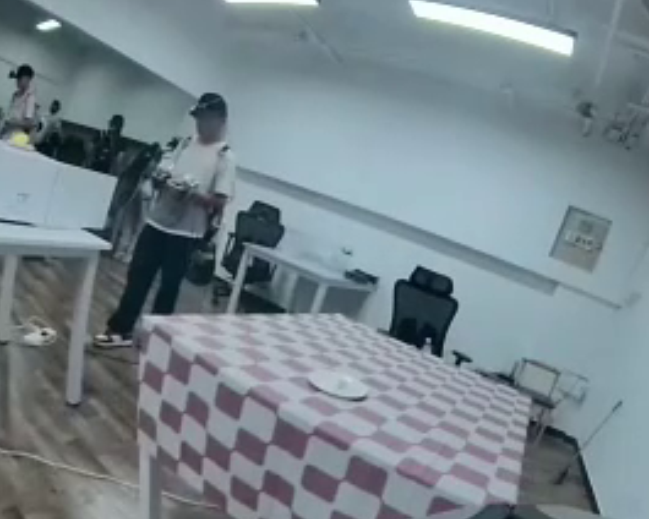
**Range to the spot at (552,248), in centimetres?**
303.6 centimetres

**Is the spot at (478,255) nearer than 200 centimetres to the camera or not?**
no

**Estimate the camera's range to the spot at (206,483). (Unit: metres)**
0.883 metres

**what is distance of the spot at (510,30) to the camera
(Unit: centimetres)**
217.6 centimetres

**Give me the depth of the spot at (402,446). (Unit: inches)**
27.6 inches

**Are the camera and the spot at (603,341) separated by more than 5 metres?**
no

